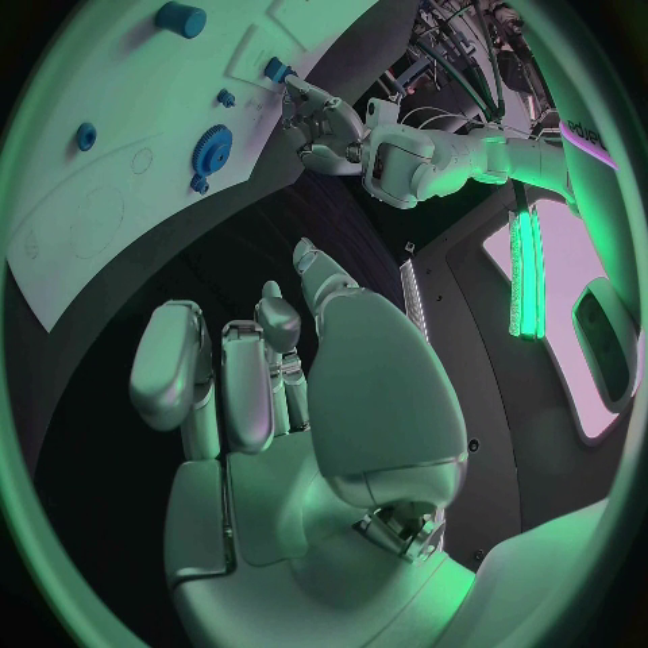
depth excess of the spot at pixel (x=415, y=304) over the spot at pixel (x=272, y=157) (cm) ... 185
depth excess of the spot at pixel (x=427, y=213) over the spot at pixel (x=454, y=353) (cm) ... 93
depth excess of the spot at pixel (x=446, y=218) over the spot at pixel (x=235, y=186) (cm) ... 191
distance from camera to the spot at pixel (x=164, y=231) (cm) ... 21
